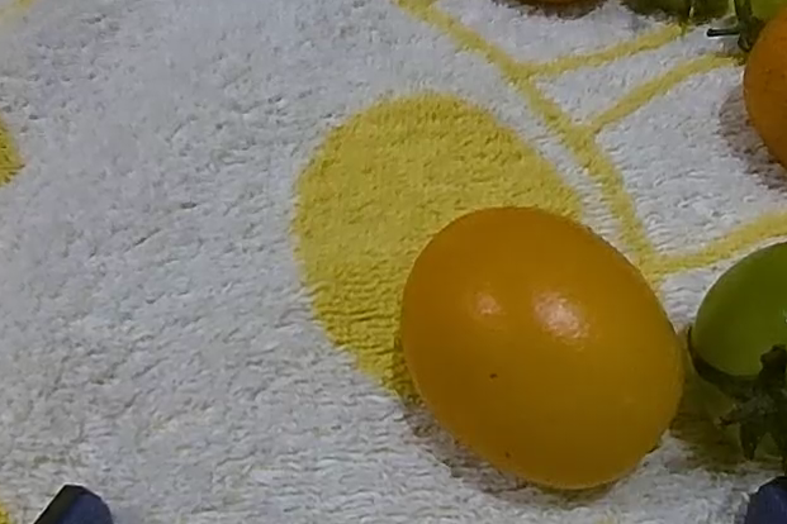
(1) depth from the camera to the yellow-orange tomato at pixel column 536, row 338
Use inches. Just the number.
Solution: 3.7
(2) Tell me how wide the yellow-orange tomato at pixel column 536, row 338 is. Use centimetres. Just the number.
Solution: 4.1
